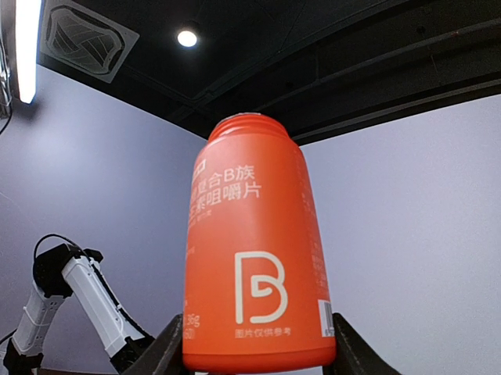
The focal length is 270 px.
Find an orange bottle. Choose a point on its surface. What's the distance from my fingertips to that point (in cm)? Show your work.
Where the fingertips would meet: at (258, 327), depth ≈ 9.2 cm
Orange bottle: at (258, 316), depth ≈ 6.5 cm
Ahead = object depth − fingertip depth = 6.5 − 9.2 = -2.7 cm
Right of the fingertips ≈ 0.0 cm
Down from the fingertips ≈ -2.0 cm
Total distance = √(ahead² + right² + down²) = √((-2.7)² + 0.0² + (-2.0)²) = 3.4 cm
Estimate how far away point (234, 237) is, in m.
0.079
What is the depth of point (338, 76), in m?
2.639
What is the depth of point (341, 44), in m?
2.347
